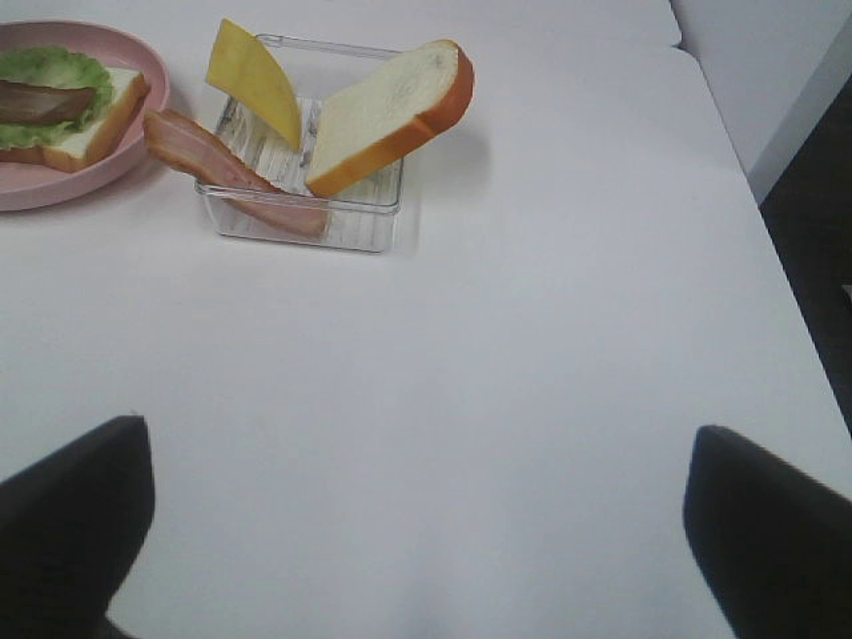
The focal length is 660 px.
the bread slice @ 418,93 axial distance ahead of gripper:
14.2 inches.
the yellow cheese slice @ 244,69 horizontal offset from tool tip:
Left: 4.9 inches.
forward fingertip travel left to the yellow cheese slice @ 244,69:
16.5 inches.
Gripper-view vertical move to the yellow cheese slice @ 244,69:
Up.
